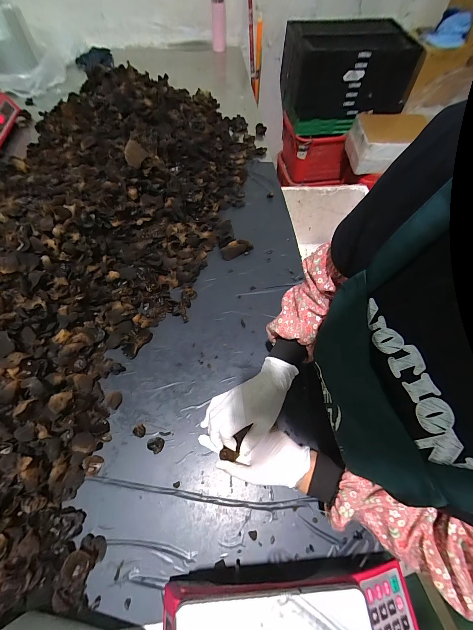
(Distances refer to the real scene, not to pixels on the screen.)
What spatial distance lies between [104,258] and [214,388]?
396 mm

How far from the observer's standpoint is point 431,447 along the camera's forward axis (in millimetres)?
223

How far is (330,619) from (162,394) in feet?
1.28

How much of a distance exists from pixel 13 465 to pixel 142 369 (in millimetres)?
238

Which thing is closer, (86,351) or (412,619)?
(412,619)

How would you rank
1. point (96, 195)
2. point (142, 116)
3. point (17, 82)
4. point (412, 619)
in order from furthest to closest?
1. point (17, 82)
2. point (142, 116)
3. point (96, 195)
4. point (412, 619)

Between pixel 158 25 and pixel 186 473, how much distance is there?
2.00m

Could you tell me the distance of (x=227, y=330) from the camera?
0.60 m

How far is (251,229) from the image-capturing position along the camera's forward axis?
29.19 inches

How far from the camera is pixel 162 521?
16.84 inches

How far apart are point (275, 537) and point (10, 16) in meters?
2.06

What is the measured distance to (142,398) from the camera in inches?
20.67

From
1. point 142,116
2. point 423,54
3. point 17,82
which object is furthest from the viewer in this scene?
point 423,54

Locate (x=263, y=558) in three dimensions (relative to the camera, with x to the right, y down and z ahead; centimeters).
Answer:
(4.1, 37.6, 40.6)

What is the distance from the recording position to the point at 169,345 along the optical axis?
582 millimetres

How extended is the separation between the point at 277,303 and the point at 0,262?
1.814 feet

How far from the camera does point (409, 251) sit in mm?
243

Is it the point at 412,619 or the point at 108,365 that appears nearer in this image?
the point at 412,619

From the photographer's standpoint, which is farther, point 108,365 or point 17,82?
point 17,82

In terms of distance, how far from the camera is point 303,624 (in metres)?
0.30

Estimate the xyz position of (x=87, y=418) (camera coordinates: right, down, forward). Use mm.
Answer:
(-276, 192, 487)

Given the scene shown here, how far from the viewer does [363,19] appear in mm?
1345

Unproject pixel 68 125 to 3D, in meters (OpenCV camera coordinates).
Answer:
(-0.528, -0.598, 0.829)
